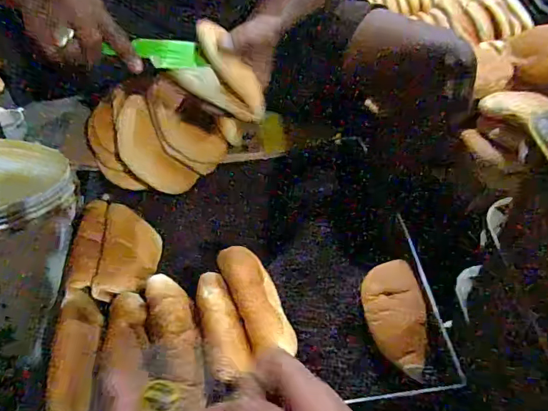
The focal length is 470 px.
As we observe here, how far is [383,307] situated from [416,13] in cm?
80.4

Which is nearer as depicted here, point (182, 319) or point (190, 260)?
point (182, 319)

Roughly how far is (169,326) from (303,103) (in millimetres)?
386

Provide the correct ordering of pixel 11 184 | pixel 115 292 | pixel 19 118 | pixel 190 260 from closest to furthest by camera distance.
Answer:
pixel 115 292 → pixel 190 260 → pixel 11 184 → pixel 19 118

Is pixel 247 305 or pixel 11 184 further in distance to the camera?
pixel 11 184

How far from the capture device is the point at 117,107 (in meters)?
0.663

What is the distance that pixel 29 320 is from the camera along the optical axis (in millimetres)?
584

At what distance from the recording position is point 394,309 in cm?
56.7

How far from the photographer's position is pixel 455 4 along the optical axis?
108.3 centimetres

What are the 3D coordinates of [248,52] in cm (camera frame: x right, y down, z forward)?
(-2.9, -17.4, 53.6)

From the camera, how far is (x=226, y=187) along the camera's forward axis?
0.734m

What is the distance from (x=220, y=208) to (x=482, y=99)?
0.452m

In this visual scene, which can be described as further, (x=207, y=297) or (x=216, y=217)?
(x=216, y=217)

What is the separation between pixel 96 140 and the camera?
0.695 m

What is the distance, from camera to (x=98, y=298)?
0.562m

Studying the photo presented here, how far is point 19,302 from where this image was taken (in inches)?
22.19

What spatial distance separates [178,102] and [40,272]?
0.282 metres

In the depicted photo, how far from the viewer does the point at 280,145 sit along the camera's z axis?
0.731 metres

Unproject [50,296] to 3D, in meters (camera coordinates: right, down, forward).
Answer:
(-0.292, 0.119, 0.612)

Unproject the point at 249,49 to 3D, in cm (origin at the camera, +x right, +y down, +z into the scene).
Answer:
(-2.8, -17.7, 53.6)

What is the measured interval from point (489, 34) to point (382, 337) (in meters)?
0.768

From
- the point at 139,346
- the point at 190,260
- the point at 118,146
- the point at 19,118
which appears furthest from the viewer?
the point at 19,118

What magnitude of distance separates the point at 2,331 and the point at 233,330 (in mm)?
278
